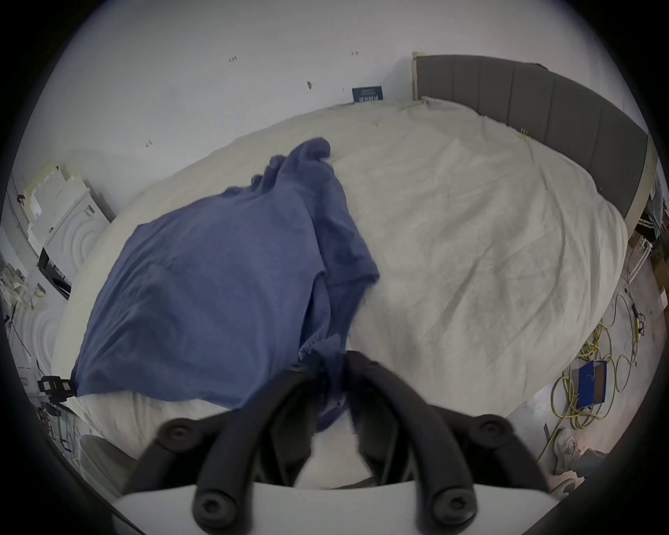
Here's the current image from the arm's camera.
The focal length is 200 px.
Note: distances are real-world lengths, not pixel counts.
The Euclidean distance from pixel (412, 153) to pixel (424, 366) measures three hundred seventy-two millimetres.
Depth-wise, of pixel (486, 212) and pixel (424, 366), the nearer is pixel (424, 366).
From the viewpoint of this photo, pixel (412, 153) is three hundred thirty-one millimetres away.
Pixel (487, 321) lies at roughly one hundred forty millimetres from the camera.
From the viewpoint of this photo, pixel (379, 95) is eight hundred thirty-two millimetres away.
